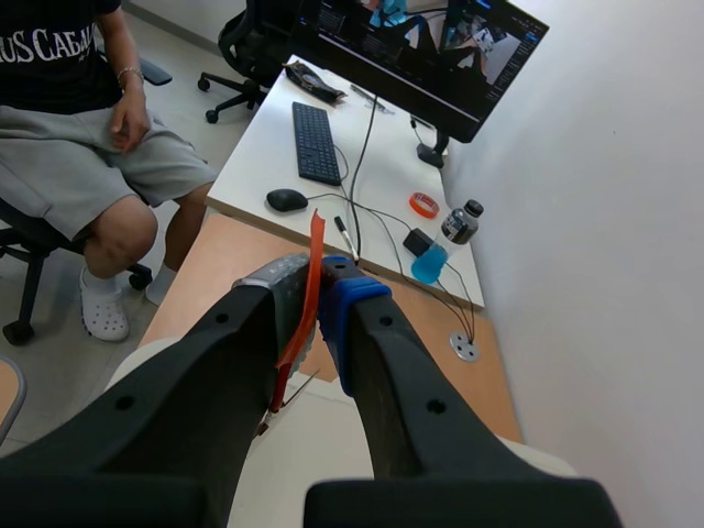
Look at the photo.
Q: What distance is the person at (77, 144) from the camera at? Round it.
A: 91 centimetres.
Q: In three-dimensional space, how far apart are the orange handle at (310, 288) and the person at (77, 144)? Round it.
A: 102 centimetres.
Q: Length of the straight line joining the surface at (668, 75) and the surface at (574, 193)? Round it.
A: 26 centimetres.
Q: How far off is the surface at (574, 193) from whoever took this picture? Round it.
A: 91 centimetres.
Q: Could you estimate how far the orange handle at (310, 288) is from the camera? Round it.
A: 12 centimetres.
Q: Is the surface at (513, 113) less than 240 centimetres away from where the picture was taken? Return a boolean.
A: True
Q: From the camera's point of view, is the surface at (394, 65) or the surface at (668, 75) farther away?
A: The surface at (394, 65).
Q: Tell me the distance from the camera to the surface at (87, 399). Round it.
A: 115 centimetres.
